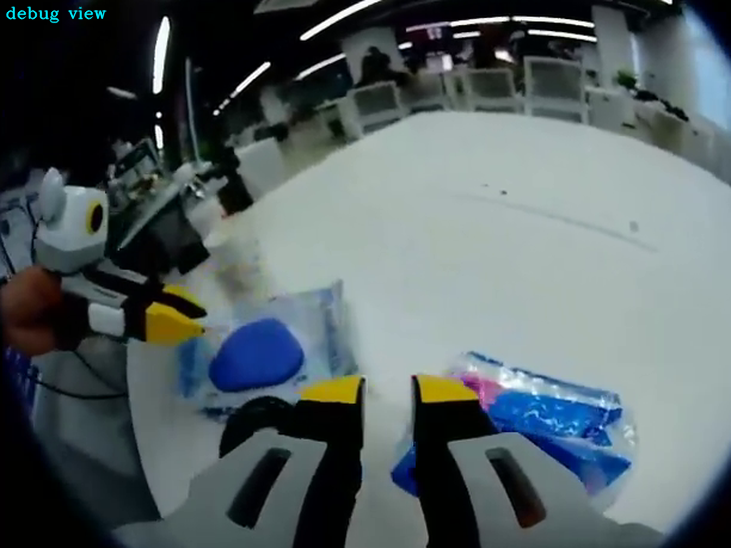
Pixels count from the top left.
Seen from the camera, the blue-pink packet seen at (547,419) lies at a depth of 10.5 centimeters.
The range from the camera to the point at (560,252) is 19.9 centimeters.
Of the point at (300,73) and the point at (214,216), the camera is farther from the point at (300,73).
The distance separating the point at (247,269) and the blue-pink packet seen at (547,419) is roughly 32.7 centimeters.
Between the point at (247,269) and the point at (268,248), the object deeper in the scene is the point at (268,248).
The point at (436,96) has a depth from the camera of 224.4 centimeters.
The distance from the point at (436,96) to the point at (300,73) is 242.5 centimeters.
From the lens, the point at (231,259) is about 26.8 centimeters away.
